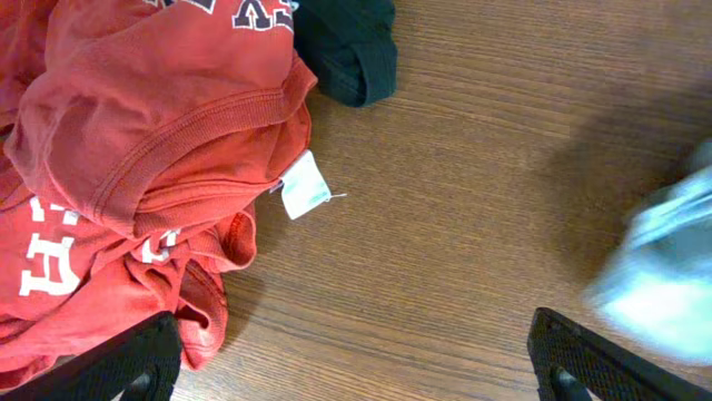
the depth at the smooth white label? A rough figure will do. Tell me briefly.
0.25 m, roughly.
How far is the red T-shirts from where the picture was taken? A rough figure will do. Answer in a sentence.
The red T-shirts sits about 0.19 m away.
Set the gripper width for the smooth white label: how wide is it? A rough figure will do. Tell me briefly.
0.03 m
